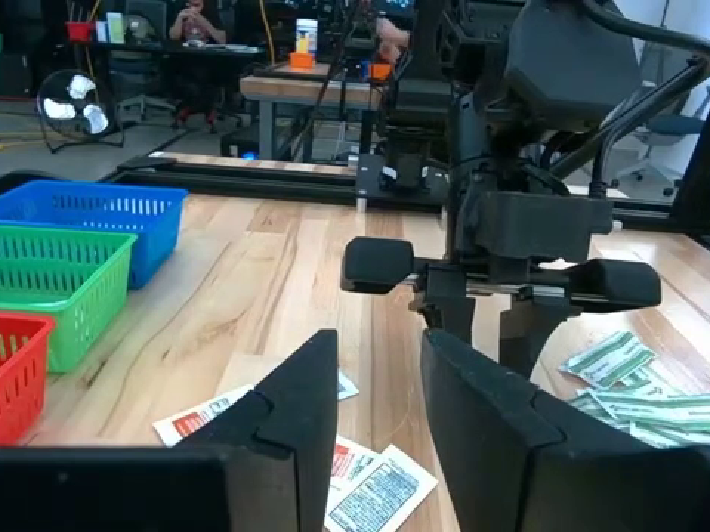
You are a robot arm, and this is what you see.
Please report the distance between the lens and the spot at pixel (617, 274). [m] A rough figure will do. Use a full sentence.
The spot at pixel (617, 274) appears at a camera distance of 0.28 m.
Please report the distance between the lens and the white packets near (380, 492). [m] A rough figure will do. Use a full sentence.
The white packets near (380, 492) appears at a camera distance of 0.24 m.
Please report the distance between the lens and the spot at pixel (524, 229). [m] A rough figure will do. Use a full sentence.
The spot at pixel (524, 229) appears at a camera distance of 0.22 m.
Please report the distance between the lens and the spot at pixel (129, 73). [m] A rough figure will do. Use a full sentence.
The spot at pixel (129, 73) appears at a camera distance of 3.61 m.
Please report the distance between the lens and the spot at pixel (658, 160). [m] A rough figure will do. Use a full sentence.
The spot at pixel (658, 160) appears at a camera distance of 3.49 m.
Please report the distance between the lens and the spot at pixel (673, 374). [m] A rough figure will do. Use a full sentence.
The spot at pixel (673, 374) appears at a camera distance of 0.35 m.
